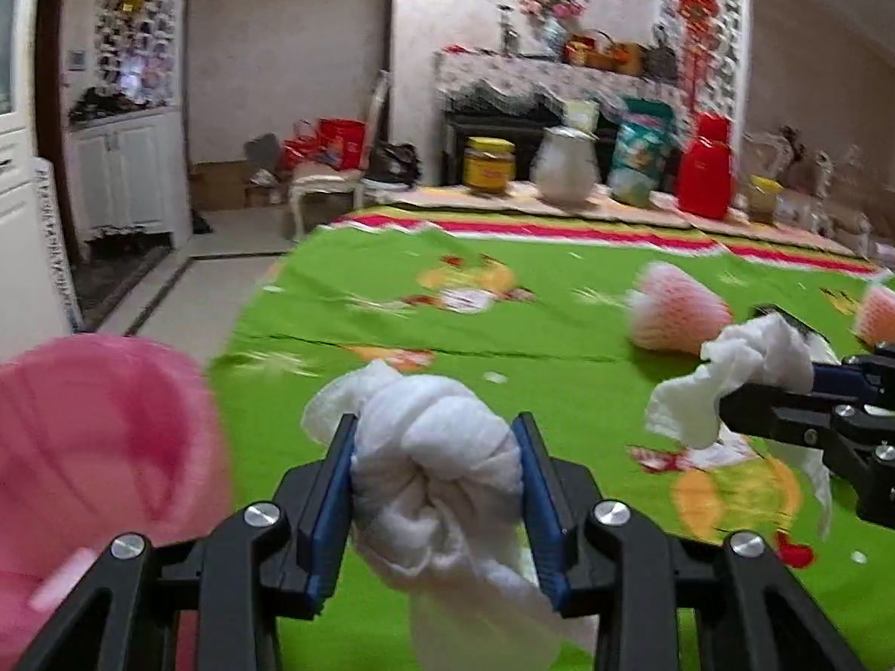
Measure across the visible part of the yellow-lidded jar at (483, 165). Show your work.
Physical size ~ 9.9 cm
Endpoints: (464, 164), (514, 168)
Size in the image = sqrt((514 - 464)**2 + (168 - 164)**2) = 50 px
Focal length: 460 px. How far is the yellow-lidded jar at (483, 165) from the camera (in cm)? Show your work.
Depth = focal length * physical size / size in the image = 460 * 9.9 / 50 = 91.1 cm
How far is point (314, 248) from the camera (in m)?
0.559
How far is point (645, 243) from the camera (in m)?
0.667
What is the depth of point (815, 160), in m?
2.987
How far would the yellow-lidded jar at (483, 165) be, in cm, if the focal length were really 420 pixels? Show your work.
Depth = focal length * physical size / size in the image = 420 * 9.9 / 50 = 83.2 cm
